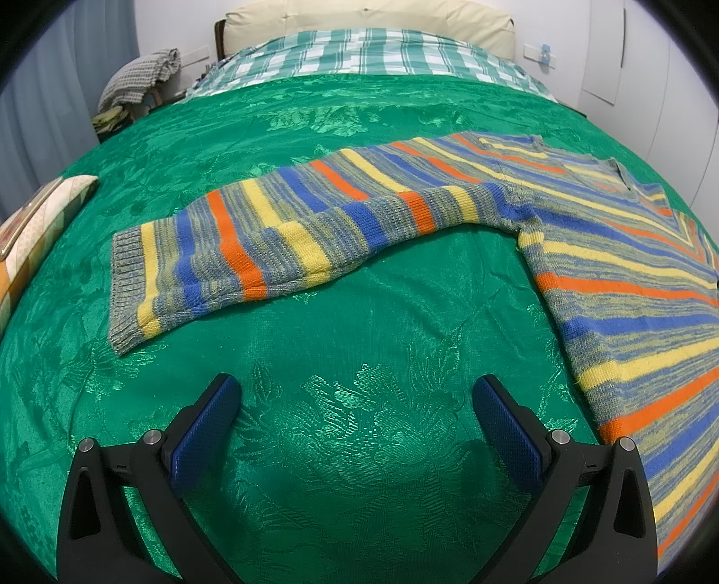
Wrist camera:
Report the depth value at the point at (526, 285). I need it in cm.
Somewhere near 11.8 cm.
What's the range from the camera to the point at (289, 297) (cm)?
Maybe 11.5 cm.
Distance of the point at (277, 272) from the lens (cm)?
Looks like 11.4 cm.
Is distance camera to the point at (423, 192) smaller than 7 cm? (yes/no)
no
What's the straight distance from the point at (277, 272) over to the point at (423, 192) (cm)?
It comes to 8.2 cm.
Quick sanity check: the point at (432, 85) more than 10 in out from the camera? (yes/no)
yes
